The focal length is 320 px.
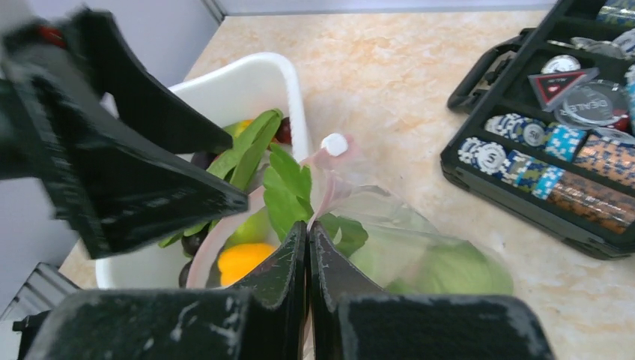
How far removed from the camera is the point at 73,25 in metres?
0.17

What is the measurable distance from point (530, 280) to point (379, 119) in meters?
0.31

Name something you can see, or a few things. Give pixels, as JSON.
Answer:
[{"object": "small white slider", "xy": [334, 145]}, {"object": "pale green cabbage", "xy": [457, 274]}]

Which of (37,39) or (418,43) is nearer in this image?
(37,39)

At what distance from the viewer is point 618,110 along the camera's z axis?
0.35 m

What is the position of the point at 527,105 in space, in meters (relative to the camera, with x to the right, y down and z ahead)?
(0.261, -0.096, 0.399)

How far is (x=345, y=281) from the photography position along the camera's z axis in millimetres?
82

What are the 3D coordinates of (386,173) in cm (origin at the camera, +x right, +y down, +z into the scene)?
(10.2, -1.3, 48.2)

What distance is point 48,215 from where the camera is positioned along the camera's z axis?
2.159 ft

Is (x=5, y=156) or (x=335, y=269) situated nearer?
(x=335, y=269)

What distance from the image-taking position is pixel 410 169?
471mm

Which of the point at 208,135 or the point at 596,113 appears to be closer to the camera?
the point at 208,135

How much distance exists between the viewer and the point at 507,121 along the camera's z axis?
0.40 meters

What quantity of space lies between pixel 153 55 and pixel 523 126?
30.74 inches

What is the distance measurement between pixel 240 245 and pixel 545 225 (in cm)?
37.0

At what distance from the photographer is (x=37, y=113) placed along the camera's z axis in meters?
0.12

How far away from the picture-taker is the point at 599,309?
32.9 centimetres

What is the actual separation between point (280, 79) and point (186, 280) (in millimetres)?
314
